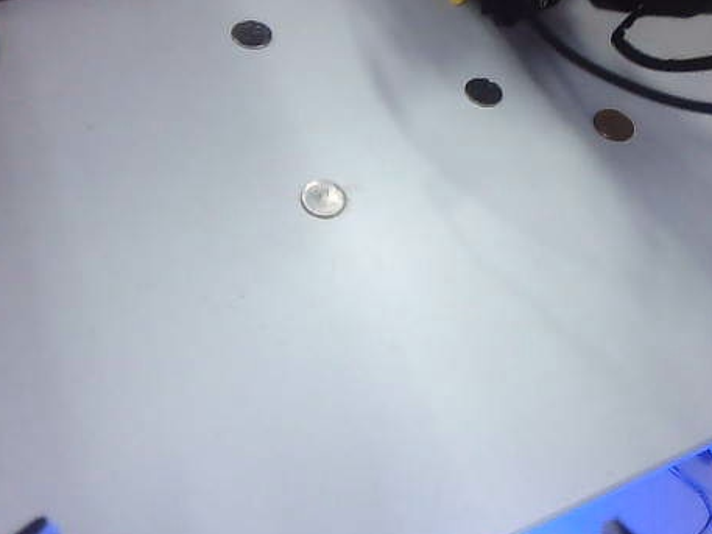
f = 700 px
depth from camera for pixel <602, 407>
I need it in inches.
10.3 in
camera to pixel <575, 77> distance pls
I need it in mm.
351 mm
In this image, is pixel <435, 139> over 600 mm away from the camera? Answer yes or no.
no
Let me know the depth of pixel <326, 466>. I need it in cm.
23.9 cm
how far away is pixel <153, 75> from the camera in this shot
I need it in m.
0.318 m
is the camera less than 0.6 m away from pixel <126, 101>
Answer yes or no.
yes
